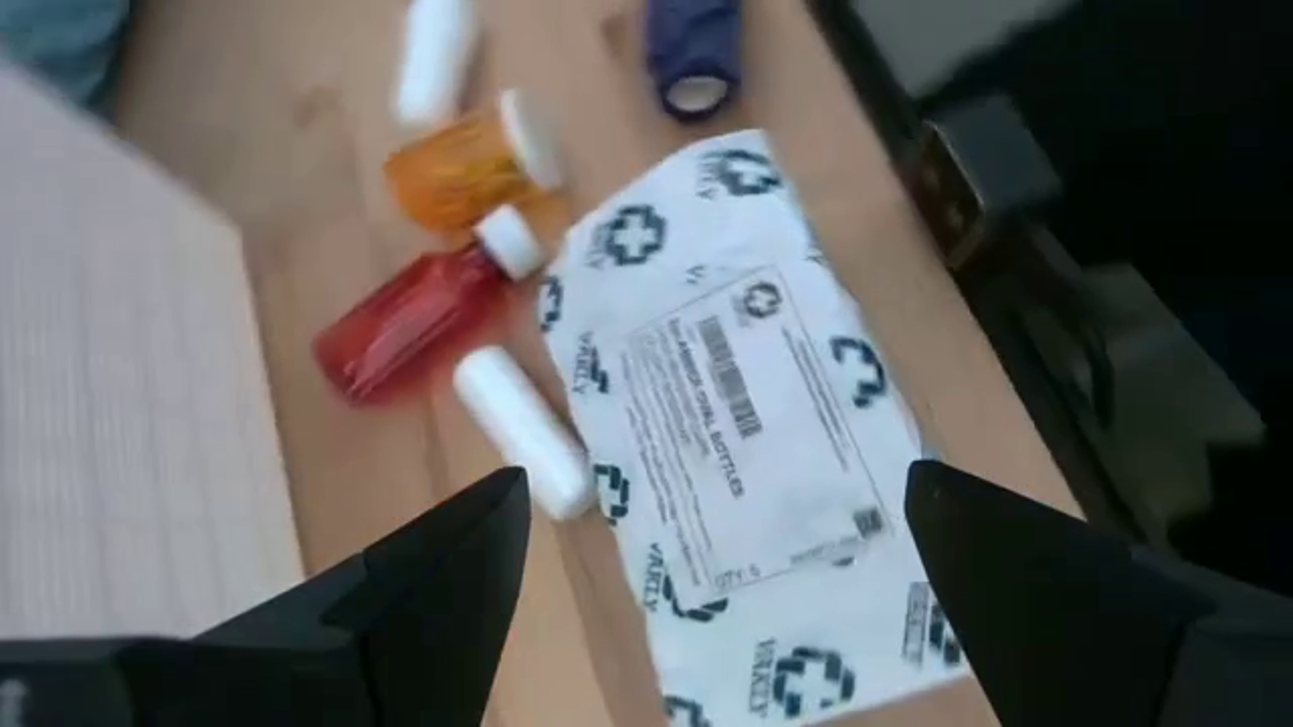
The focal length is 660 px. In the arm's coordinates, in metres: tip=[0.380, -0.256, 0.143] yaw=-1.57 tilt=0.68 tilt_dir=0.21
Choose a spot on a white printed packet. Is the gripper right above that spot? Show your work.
White printed packet: pixel (748, 425)
Where the gripper would land: (739, 528)
Gap right in the image ≈ 0.004 m
Gap up in the image ≈ 0.032 m
Image right, in the arm's axes = (cos(yaw), sin(yaw)) = (cos(-1.57), sin(-1.57)) = (0.001, -1.000)
Image up, in the arm's axes = (-sin(yaw), cos(yaw)) = (1.000, 0.001)
Move = gap right × image right + gap up × image up = 0.004 × (0.001, -1.000) + 0.032 × (1.000, 0.001) = (0.032, -0.004) m
Goal = tip + move = (0.380, -0.256) + (0.032, -0.004) = (0.412, -0.260) m
Length of the move = √(0.032² + (-0.004)²) = 0.032 m
Lined up (within 0.02 m)? 0.032 ≥ 0.02, so no
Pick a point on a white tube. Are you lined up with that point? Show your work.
White tube: pixel (510, 410)
Where the gripper would land: (739, 528)
Gap right in the image ≈ -0.089 m
Gap up in the image ≈ 0.048 m
Image right, in the arm's axes = (cos(yaw), sin(yaw)) = (cos(-1.57), sin(-1.57)) = (0.001, -1.000)
Image up, in the arm's axes = (-sin(yaw), cos(yaw)) = (1.000, 0.001)
Move = gap right × image right + gap up × image up = -0.089 × (0.001, -1.000) + 0.048 × (1.000, 0.001) = (0.048, 0.089) m
Goal = tip + move = (0.380, -0.256) + (0.048, 0.089) = (0.428, -0.167) m
Length of the move = √(0.048² + 0.089²) = 0.101 m
Lined up (within 0.02 m)? 0.101 ≥ 0.02, so no
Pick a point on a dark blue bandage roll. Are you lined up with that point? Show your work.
Dark blue bandage roll: pixel (698, 59)
Where the gripper would land: (739, 528)
Gap right in the image ≈ -0.010 m
Gap up in the image ≈ 0.181 m
Image right, in the arm's axes = (cos(yaw), sin(yaw)) = (cos(-1.57), sin(-1.57)) = (0.001, -1.000)
Image up, in the arm's axes = (-sin(yaw), cos(yaw)) = (1.000, 0.001)
Move = gap right × image right + gap up × image up = -0.010 × (0.001, -1.000) + 0.181 × (1.000, 0.001) = (0.181, 0.010) m
Goal = tip + move = (0.380, -0.256) + (0.181, 0.010) = (0.561, -0.246) m
Length of the move = √(0.181² + 0.010²) = 0.181 m
Lined up (within 0.02 m)? 0.181 ≥ 0.02, so no
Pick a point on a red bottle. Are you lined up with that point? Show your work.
Red bottle: pixel (374, 350)
Where the gripper would land: (739, 528)
Gap right in the image ≈ -0.150 m
Gap up in the image ≈ 0.076 m
Image right, in the arm's axes = (cos(yaw), sin(yaw)) = (cos(-1.57), sin(-1.57)) = (0.001, -1.000)
Image up, in the arm's axes = (-sin(yaw), cos(yaw)) = (1.000, 0.001)
Move = gap right × image right + gap up × image up = -0.150 × (0.001, -1.000) + 0.076 × (1.000, 0.001) = (0.076, 0.150) m
Goal = tip + move = (0.380, -0.256) + (0.076, 0.150) = (0.456, -0.106) m
Length of the move = √(0.076² + 0.150²) = 0.168 m
Lined up (within 0.02 m)? 0.168 ≥ 0.02, so no
